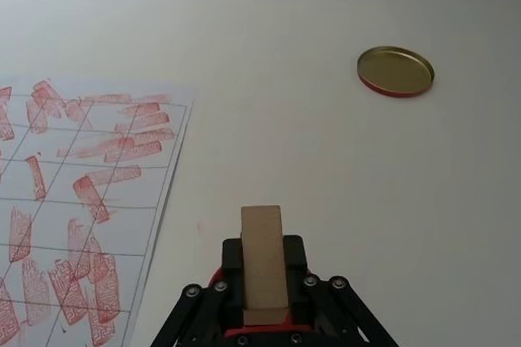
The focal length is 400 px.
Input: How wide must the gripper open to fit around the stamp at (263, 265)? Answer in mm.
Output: 17
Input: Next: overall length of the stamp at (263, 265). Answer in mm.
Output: 47
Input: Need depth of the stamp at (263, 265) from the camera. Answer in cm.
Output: 15.9
